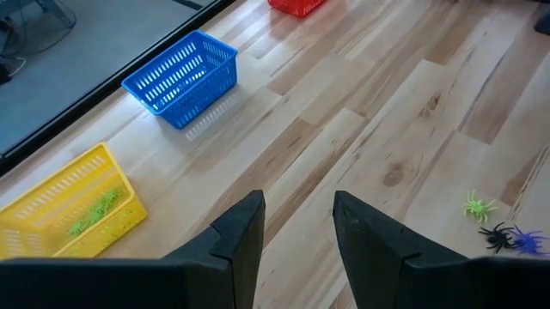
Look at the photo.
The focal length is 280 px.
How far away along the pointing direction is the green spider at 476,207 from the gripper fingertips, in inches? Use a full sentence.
The axial distance from the jaws to the green spider at 476,207 is 6.3 in.

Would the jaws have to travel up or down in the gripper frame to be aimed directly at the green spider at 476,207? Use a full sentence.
In the end effector's frame, pointing straight at the green spider at 476,207 requires the gripper to move down.

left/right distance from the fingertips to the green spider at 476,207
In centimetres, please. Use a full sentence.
The side offset from the fingertips to the green spider at 476,207 works out to 20.0 cm right.

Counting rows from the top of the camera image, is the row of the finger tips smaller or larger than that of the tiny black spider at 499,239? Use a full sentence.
The row number is smaller for the finger tips.

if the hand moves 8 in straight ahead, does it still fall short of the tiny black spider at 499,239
no

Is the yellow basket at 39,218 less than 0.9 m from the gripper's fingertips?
yes

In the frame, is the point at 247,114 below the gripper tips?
No.

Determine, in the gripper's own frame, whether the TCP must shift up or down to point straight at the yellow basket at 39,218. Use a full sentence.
For pointing at the yellow basket at 39,218, the required vertical shift in the gripper's frame is down.

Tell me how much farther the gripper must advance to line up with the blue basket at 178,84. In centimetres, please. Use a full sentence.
The blue basket at 178,84 lies ahead of the gripper tips, along the gripper axis, by 39.5 cm.

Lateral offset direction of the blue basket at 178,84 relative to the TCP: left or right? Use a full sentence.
The blue basket at 178,84 lies to the gripper's left.

